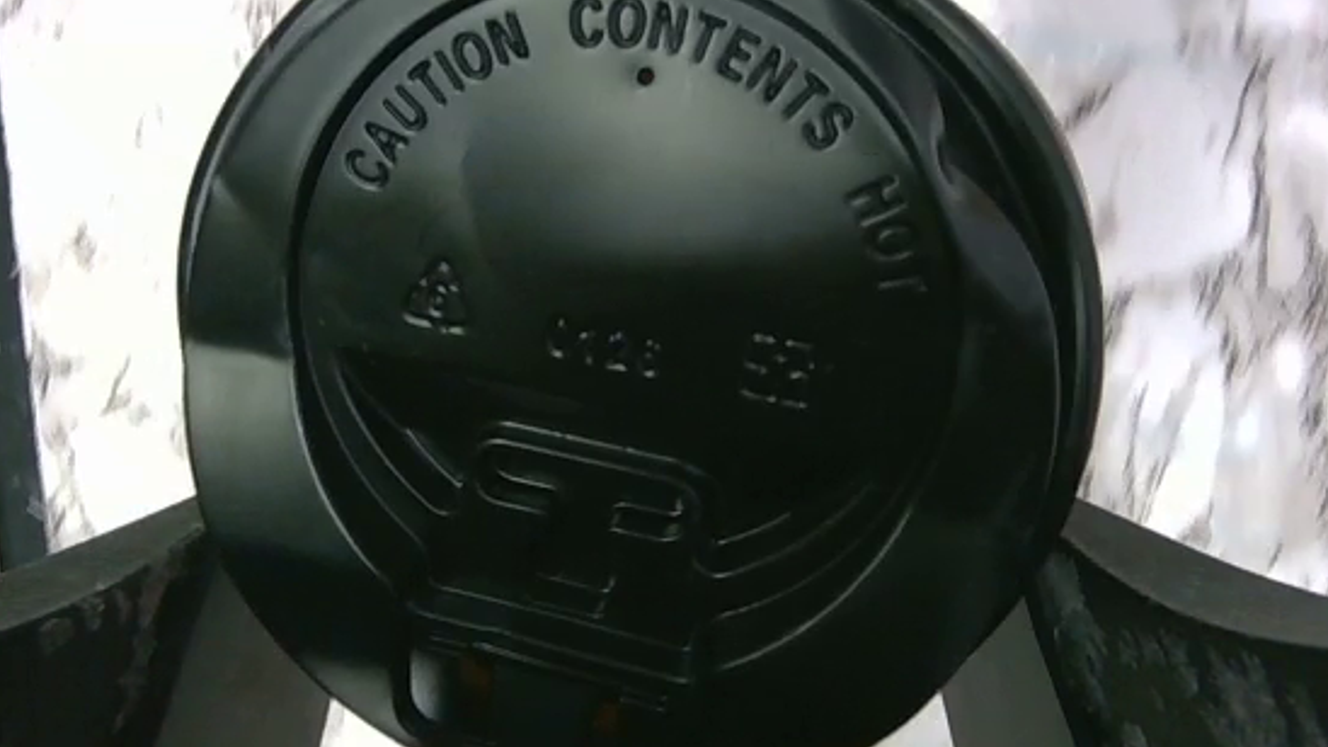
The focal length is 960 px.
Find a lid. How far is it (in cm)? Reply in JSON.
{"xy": [643, 309], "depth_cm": 8.2}
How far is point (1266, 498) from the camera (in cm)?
19.1
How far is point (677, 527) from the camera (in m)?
0.085
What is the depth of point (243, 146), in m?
0.085
